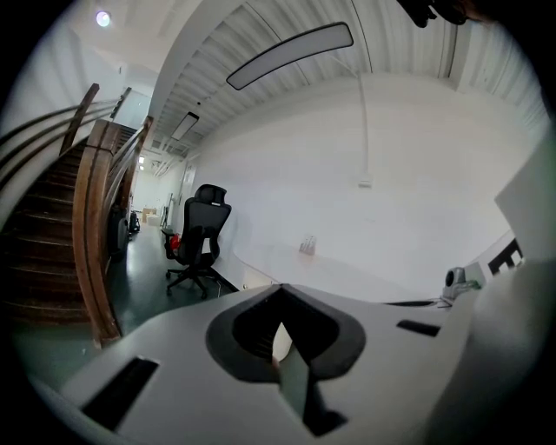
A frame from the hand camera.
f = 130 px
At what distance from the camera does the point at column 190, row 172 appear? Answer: 9.6ft
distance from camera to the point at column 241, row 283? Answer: 4.4ft
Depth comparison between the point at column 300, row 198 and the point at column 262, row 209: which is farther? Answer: The point at column 262, row 209
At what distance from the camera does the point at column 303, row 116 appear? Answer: 3.8ft
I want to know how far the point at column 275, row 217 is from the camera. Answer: 3.9ft
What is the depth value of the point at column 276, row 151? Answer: 4.3ft
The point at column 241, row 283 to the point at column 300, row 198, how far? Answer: 3.6ft
